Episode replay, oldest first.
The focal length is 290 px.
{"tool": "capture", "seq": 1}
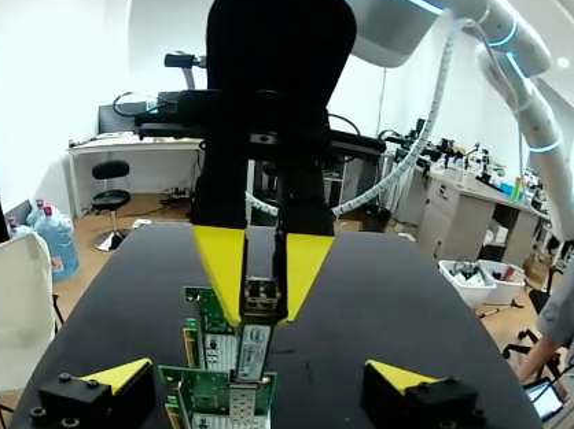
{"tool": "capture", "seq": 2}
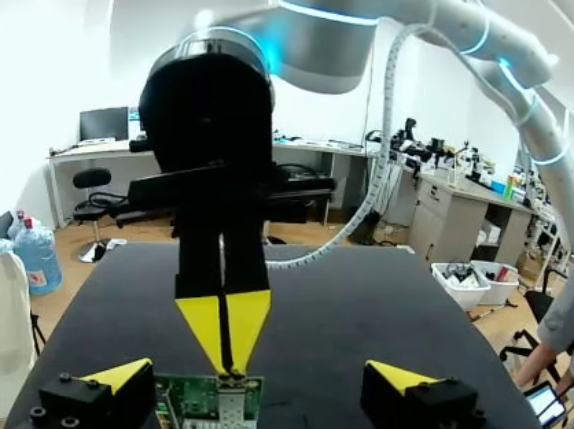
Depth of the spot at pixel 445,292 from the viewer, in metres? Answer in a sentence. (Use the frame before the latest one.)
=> The depth is 0.5 m.
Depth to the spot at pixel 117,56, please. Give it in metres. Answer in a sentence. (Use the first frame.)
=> The camera is 2.4 m from the spot at pixel 117,56.
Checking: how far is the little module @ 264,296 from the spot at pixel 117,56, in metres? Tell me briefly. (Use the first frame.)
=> About 3.5 m, straight-line.
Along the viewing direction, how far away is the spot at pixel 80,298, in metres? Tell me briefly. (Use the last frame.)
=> About 0.4 m from the camera.
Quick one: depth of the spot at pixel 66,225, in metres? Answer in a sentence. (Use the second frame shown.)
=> The depth is 2.3 m.
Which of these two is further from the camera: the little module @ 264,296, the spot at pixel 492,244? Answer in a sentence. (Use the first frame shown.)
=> It's the spot at pixel 492,244.
